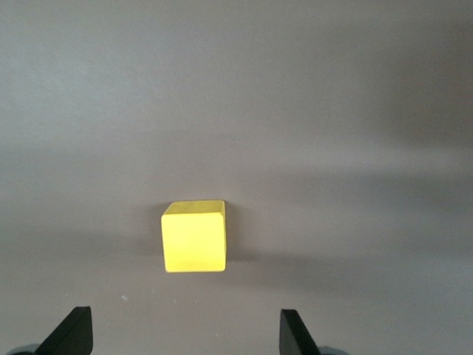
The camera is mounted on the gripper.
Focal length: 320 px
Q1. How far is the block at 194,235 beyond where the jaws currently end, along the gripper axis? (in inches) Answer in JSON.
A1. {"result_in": 3.7}

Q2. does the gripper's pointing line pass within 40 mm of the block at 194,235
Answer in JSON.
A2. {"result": true}

